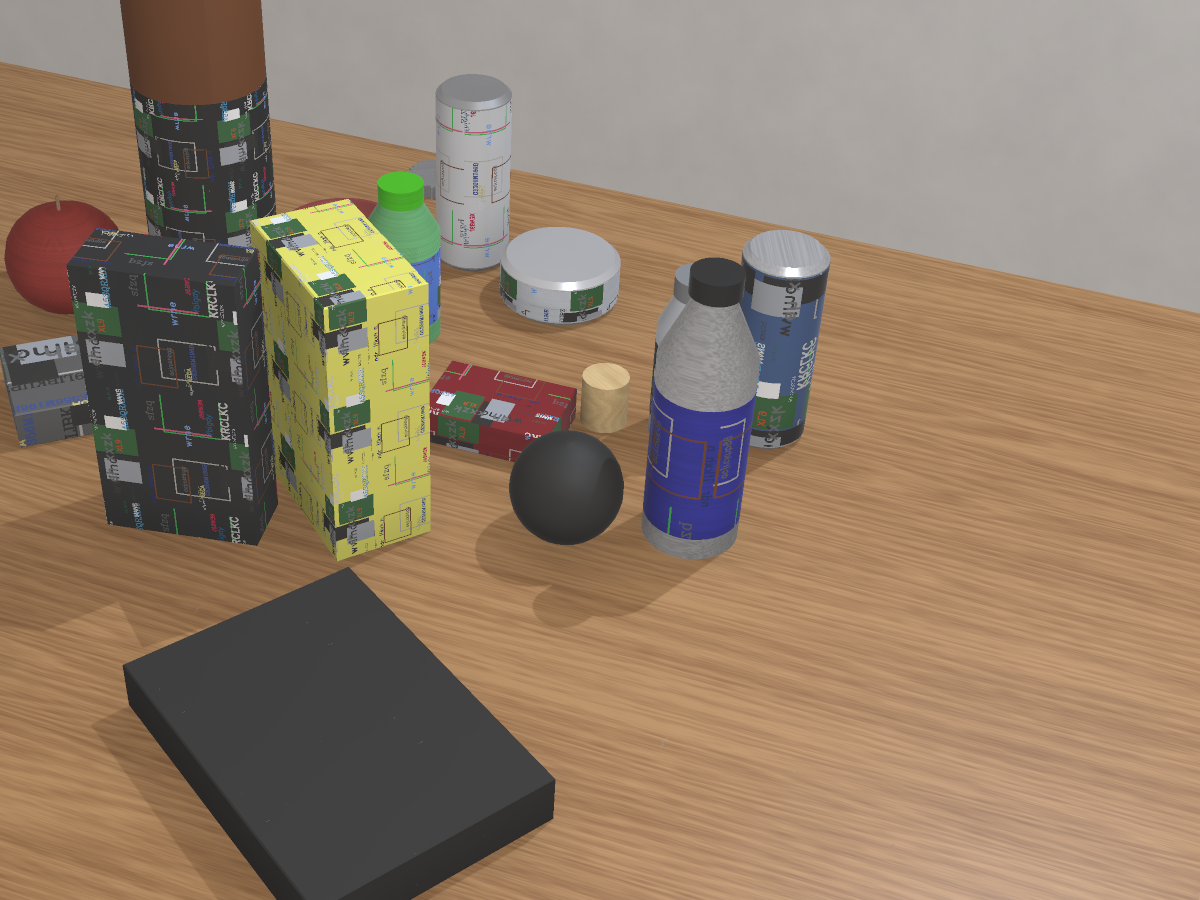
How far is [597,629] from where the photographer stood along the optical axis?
92.4cm

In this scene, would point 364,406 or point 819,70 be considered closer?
point 364,406

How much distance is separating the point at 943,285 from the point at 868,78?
22.9cm

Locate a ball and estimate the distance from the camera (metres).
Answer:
(566, 487), 0.937 metres

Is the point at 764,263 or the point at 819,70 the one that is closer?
the point at 764,263

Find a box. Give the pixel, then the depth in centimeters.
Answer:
(346, 375), 88.6 centimeters

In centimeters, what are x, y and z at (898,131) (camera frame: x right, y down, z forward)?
(24.8, -26.5, 139.2)

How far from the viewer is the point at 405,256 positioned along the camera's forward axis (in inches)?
42.95

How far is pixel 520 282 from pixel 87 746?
0.460 m

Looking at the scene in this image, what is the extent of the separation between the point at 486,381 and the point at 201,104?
0.254 meters

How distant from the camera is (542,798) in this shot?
799mm

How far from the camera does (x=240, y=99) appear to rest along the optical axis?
1.080 m

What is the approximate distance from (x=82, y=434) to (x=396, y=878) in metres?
0.416

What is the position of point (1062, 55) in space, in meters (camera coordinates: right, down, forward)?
(0.363, -0.310, 1.312)

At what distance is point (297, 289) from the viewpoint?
883 mm

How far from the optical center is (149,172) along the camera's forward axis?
1110 mm

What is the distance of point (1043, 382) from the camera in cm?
114.5

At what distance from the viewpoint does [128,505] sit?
3.151ft
